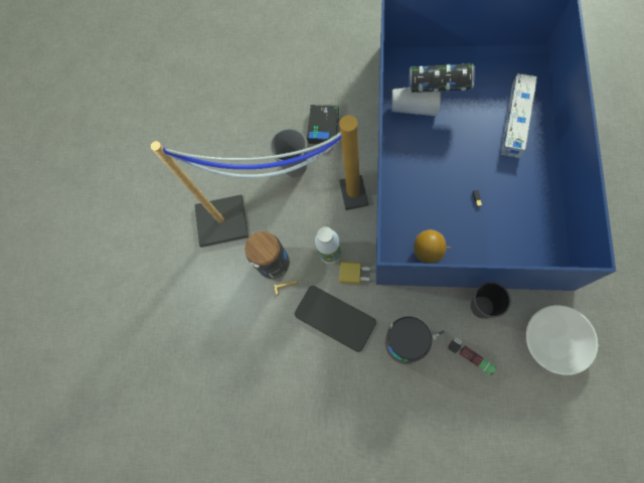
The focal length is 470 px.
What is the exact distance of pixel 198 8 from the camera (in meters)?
1.265

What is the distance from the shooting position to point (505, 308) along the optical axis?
89.2 cm

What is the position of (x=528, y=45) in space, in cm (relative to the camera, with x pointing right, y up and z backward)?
(49.4, 46.8, -113.4)

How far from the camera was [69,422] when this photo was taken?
0.978 meters

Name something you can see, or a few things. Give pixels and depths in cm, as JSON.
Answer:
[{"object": "jar", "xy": [408, 340], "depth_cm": 85.6}, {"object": "box", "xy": [322, 123], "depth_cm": 109.7}, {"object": "battery", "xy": [478, 360], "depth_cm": 91.9}, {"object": "bottle", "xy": [328, 246], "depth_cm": 92.3}]

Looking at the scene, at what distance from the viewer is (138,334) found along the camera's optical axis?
101.9cm

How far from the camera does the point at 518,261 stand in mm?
986

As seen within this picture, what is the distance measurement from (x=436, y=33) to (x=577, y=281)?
0.643 metres

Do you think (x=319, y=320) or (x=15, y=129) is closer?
(x=319, y=320)

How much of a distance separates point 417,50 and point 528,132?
1.093ft

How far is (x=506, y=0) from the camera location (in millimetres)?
1011

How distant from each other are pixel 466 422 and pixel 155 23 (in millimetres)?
1225

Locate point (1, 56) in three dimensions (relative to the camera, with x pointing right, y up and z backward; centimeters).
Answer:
(-86.4, 49.8, -128.0)

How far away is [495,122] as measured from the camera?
1.084 m

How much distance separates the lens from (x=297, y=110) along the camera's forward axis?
45.09 inches

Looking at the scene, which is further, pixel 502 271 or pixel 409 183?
pixel 409 183

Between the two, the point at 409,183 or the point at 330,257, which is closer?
the point at 330,257

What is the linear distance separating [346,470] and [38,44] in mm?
1316
